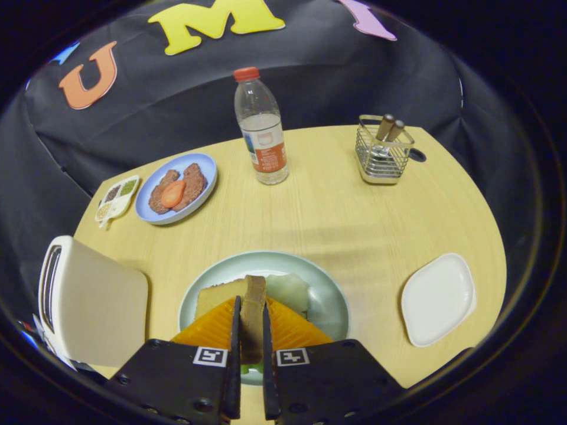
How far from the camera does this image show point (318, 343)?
0.07m

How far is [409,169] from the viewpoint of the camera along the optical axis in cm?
34.4

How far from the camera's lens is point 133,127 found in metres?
0.44

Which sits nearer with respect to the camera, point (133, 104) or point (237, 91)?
point (237, 91)

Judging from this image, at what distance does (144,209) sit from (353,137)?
0.53m

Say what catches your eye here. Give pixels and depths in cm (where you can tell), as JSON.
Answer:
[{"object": "wire utensil holder", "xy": [383, 153]}, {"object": "pale green plate", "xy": [327, 307], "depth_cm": 19.2}, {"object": "water bottle", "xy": [261, 130]}, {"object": "white toaster", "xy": [90, 301]}, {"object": "blue plate", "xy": [203, 171], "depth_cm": 38.7}, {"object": "empty white tray", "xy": [437, 298]}]

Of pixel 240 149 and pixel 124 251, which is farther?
pixel 240 149

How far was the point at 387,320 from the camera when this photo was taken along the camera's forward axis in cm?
17.6

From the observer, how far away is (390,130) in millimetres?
187

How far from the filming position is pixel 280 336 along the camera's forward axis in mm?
82

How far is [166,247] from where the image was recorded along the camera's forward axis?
11.14 inches

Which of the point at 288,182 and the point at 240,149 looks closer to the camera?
the point at 288,182

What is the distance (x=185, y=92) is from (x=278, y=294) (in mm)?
639

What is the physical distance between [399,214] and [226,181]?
339 mm

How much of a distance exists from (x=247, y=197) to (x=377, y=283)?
0.876ft

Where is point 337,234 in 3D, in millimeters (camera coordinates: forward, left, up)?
(273, -81, -36)

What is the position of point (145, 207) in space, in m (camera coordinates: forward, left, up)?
(0.335, 0.297, 0.014)

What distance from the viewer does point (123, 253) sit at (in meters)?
0.28
